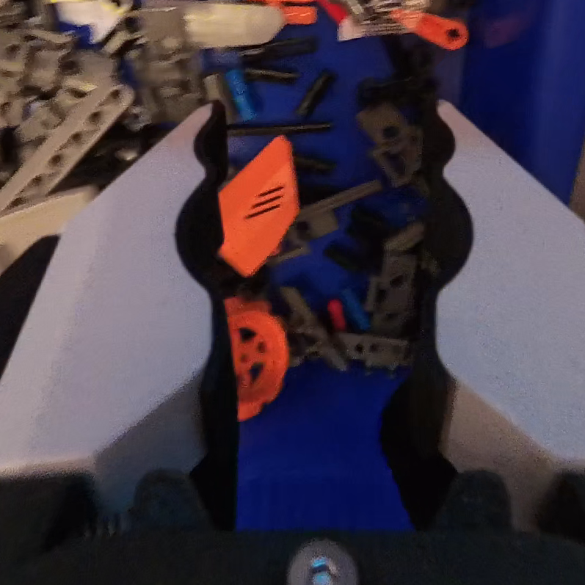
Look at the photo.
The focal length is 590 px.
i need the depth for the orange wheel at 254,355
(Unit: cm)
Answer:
21.1
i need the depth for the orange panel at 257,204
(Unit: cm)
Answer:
18.3
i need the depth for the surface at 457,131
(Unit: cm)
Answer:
11.1
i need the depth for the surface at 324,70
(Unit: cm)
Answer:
16.8
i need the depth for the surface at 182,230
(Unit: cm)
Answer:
9.5
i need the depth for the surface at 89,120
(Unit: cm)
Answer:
16.4
